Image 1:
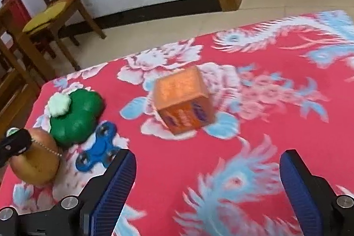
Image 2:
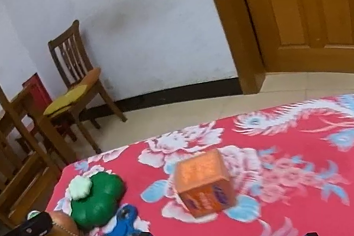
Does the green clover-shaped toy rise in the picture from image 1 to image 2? no
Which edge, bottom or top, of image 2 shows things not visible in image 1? top
